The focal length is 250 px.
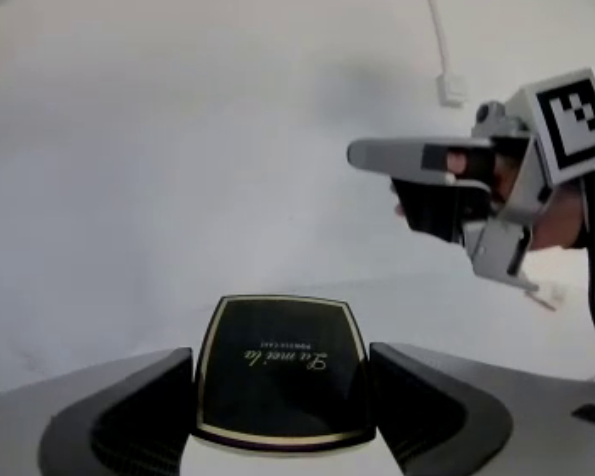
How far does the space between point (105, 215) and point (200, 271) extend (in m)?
0.352

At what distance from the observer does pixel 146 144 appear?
0.642 metres

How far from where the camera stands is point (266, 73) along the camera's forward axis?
2.053ft

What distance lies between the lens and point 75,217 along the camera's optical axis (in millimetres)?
669

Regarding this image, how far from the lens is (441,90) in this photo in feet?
2.119

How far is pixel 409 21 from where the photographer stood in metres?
0.613

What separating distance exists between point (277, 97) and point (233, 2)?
341 mm

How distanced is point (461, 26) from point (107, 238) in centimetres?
135.9

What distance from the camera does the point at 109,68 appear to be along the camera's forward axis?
1.900 feet

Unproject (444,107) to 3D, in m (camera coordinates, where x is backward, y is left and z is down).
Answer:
(-0.677, -0.459, -0.397)

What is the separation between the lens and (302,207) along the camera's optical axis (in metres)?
0.711

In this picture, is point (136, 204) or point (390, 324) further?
point (390, 324)

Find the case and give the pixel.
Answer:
(277,358)

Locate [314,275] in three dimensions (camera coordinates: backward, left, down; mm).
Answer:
(-756, -50, 111)

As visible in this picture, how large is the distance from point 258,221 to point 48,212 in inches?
29.24

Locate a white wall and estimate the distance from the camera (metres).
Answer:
[170,129], 0.639 metres

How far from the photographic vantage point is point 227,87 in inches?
24.66

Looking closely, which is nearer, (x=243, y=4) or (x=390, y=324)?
(x=243, y=4)
